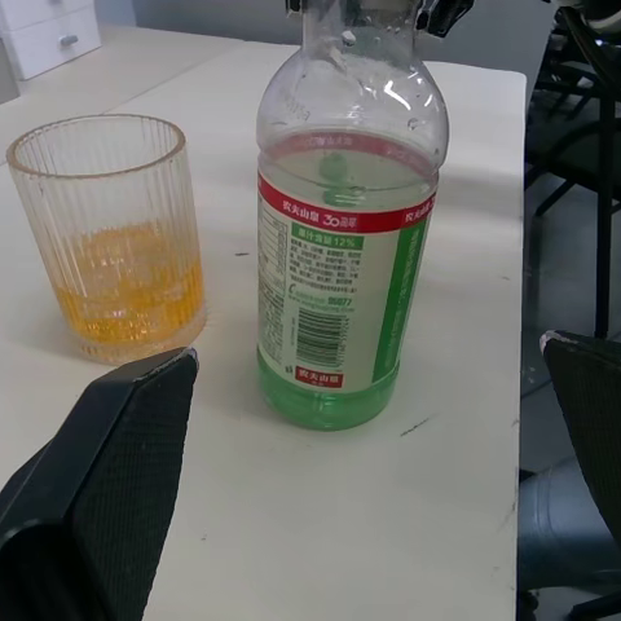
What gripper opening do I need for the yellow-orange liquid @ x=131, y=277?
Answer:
roughly 6.4 centimeters
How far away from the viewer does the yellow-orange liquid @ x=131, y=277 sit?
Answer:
roughly 21.9 centimeters
